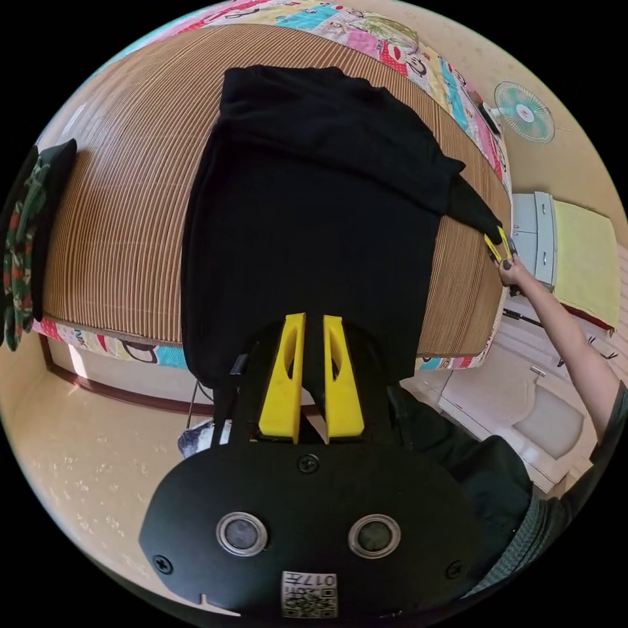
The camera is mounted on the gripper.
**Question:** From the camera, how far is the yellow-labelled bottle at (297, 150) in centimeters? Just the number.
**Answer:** not found

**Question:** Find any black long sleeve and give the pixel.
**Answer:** (307, 216)

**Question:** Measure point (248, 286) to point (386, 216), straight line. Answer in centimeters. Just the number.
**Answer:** 21.9

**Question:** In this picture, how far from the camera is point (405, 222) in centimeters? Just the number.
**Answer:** 24.4

